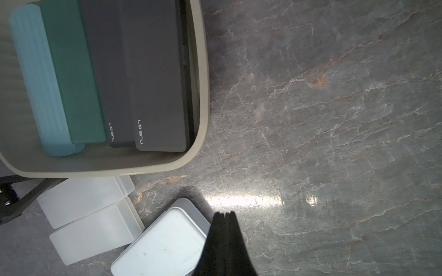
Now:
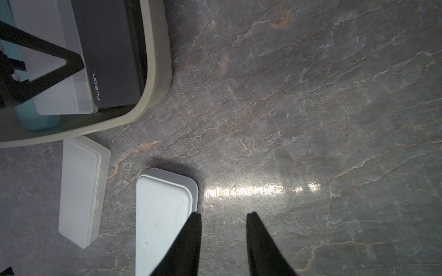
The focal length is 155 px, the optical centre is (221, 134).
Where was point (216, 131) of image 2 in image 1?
[247, 171]
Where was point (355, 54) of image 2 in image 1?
[383, 118]
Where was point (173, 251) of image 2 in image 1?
on the gripper
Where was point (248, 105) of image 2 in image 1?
[280, 151]
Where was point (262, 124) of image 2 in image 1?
[292, 169]
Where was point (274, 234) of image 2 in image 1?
[296, 270]
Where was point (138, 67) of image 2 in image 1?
[186, 119]
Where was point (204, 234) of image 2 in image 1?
hidden
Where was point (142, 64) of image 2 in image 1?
[189, 116]
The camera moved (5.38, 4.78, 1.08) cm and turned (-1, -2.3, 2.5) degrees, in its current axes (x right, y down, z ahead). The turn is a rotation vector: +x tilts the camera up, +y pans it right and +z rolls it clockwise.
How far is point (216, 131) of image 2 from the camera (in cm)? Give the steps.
In image 1: (247, 171)
Lens distortion: small
Without the rotation = (247, 171) rotated by (1, 2.3, -2.5) degrees = (255, 167)
Disparity in x = 255 − 216 = 39 px
Pixels from centre = 255 − 221 = 34 px
Depth = (focal length × move right − pixels from centre × move ahead) ÷ disparity = (155 × 5.38 − 34 × 1.08) ÷ 39 = (833.9 − 36.72) ÷ 39 = 797.18 ÷ 39 = 20.4 cm
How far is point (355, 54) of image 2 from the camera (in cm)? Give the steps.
In image 1: (383, 118)
Lens distortion: small, but non-square pixels can throw off triangulation
Estimated depth ≈ 15.8 cm
